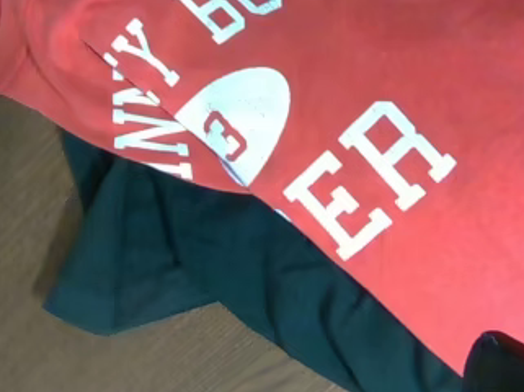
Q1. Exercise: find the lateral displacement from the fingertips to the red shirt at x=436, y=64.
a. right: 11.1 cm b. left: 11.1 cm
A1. a

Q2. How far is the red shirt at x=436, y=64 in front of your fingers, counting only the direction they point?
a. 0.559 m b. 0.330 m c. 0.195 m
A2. c

